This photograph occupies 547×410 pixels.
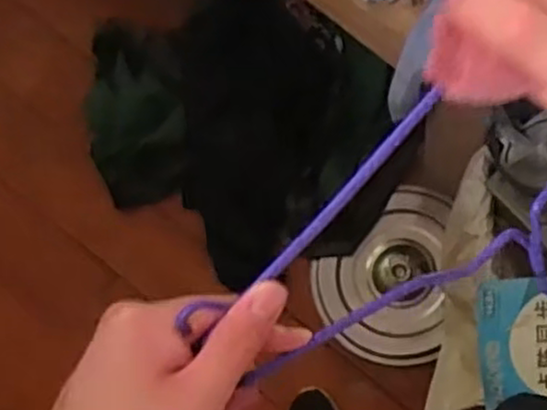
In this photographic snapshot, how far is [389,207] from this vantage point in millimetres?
1475

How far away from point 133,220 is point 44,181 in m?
0.185

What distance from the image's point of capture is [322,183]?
1.504 m

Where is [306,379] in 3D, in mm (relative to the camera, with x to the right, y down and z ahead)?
(65, 342, 1421)

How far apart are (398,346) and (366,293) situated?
0.127 m

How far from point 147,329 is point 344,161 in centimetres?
119.0

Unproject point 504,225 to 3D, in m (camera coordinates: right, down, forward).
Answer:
(0.368, 0.031, 1.134)

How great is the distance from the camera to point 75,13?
1670 mm

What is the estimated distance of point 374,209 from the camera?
1484 mm

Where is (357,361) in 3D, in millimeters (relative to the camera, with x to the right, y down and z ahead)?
(164, 306, 1403)

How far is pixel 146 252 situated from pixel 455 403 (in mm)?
713

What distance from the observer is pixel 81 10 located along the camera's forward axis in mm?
1667

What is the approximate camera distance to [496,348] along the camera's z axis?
1053mm

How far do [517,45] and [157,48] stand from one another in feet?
4.276

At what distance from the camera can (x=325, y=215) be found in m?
0.362

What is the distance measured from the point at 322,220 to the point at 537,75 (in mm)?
122

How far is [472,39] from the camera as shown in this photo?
1.064 feet

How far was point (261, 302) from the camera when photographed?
35.9cm
